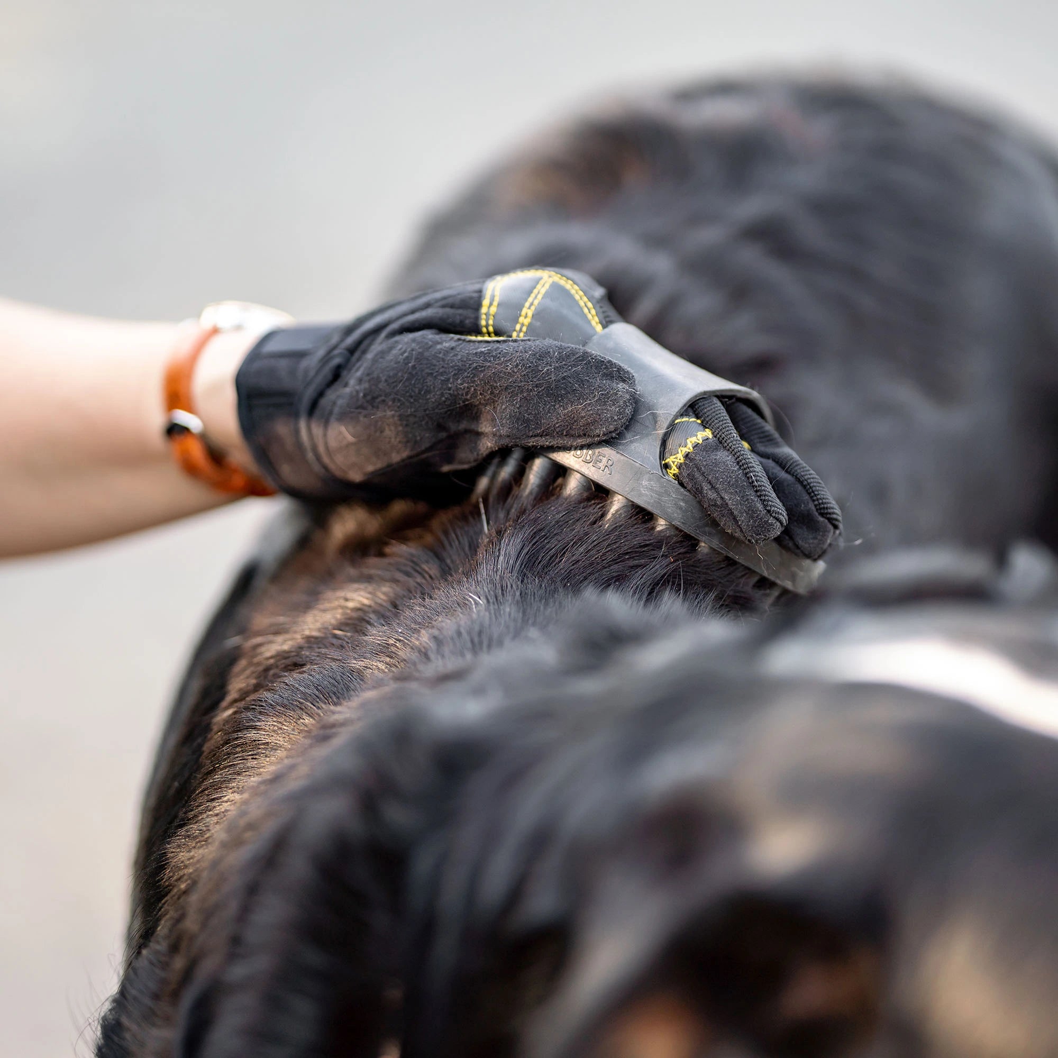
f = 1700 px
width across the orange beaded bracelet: 0.068 m
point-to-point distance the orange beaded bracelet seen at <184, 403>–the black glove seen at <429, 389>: 0.140 m
